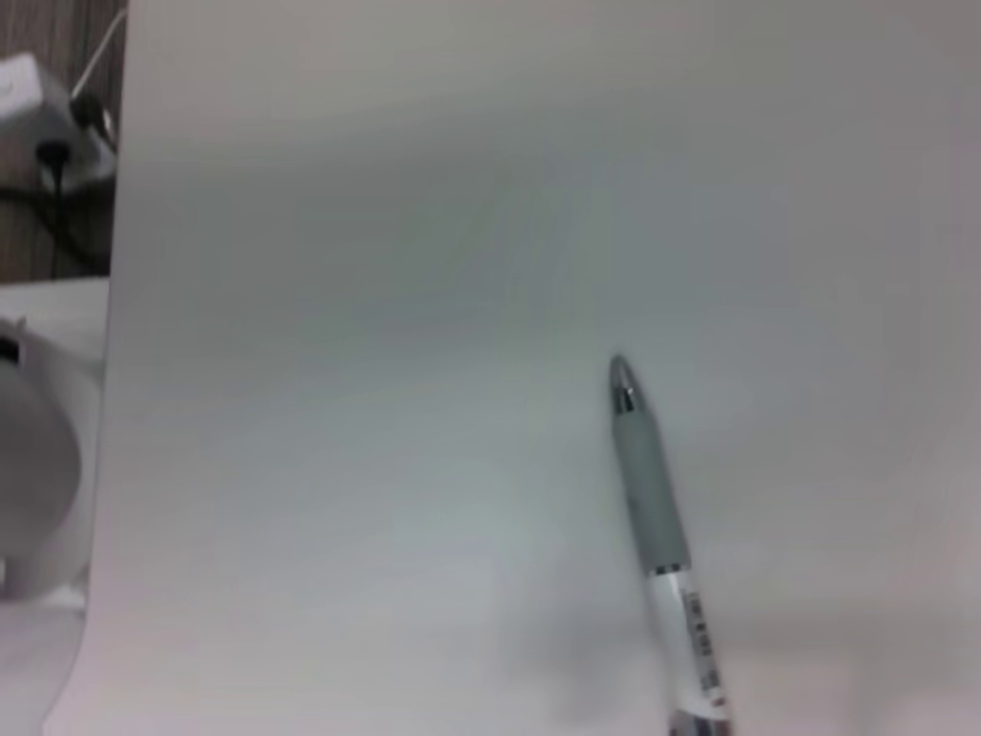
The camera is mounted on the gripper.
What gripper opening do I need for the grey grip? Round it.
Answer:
About 0.01 metres across.
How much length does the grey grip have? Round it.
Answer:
Approximately 0.04 metres.
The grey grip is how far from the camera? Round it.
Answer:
Its depth is about 0.22 metres.
